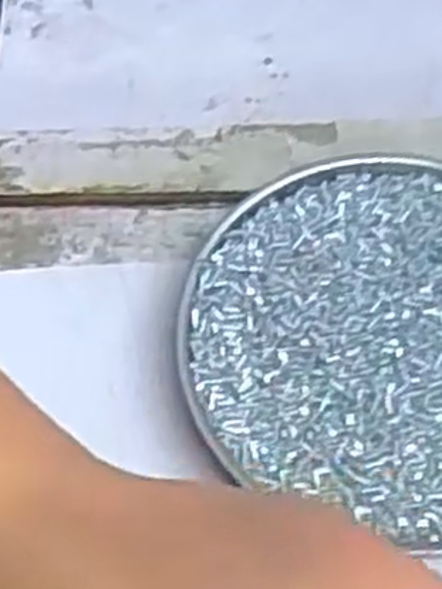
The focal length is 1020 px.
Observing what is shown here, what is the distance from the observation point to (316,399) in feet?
1.067

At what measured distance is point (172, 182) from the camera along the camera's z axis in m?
0.375

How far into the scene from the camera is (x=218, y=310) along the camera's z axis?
1.090ft

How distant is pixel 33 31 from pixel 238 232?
5.40 inches

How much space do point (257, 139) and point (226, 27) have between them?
56 mm

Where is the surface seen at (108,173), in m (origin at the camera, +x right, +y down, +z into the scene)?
(-0.042, -0.045, 0.378)

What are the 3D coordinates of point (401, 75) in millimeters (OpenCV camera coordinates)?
(70, -85, 394)

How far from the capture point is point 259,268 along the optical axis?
0.338 metres

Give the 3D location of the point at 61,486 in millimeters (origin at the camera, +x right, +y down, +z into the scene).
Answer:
(-33, 40, 215)

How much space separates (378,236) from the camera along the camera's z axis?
0.347 meters

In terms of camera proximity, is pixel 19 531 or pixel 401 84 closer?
pixel 19 531

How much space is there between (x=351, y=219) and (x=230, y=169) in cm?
5.3

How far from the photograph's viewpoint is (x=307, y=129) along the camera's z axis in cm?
38.4

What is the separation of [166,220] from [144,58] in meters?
0.074

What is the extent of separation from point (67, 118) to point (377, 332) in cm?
14.6

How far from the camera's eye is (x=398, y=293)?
339 millimetres

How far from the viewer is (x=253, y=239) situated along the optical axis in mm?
343

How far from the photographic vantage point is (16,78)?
40.0 centimetres

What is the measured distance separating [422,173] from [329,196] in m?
0.034
